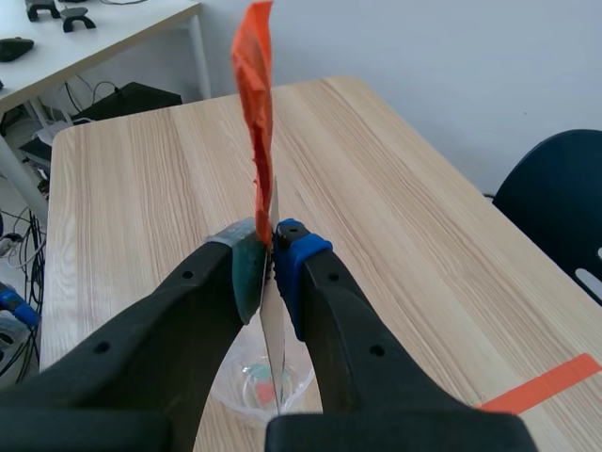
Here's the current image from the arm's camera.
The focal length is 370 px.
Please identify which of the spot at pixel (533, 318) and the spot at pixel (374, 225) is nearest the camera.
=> the spot at pixel (533, 318)
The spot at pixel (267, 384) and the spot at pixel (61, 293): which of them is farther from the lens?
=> the spot at pixel (61, 293)
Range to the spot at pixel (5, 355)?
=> about 105 cm
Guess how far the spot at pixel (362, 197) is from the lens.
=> about 56 cm
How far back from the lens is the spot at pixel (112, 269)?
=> about 46 cm
